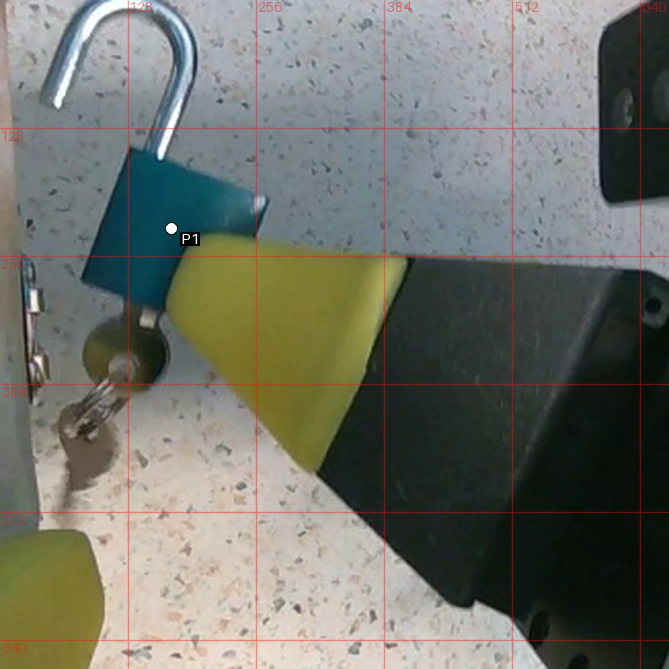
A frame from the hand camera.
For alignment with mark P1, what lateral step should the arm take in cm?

left by 4.4

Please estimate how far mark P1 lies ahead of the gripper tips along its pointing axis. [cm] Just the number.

5.1

